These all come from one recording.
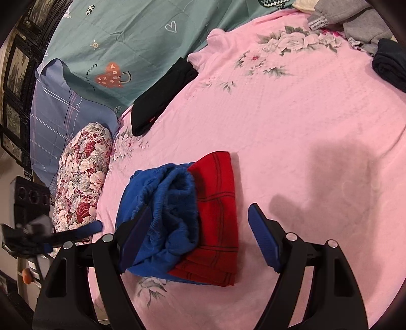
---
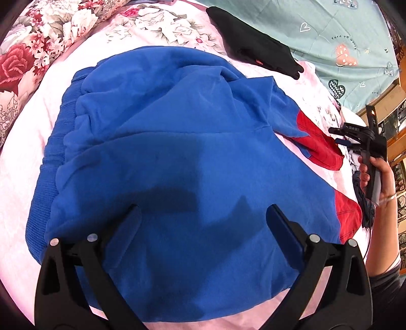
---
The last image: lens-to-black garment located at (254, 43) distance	256 millimeters
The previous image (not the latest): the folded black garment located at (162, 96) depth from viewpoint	408 millimeters
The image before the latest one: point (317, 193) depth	117 millimeters
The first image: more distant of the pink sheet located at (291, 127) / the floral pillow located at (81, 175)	the floral pillow
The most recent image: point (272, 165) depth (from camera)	182 millimeters
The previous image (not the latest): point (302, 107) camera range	169 millimeters
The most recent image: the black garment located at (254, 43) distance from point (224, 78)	188 millimeters
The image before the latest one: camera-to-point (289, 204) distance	133 millimeters
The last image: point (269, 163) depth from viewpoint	180 millimeters
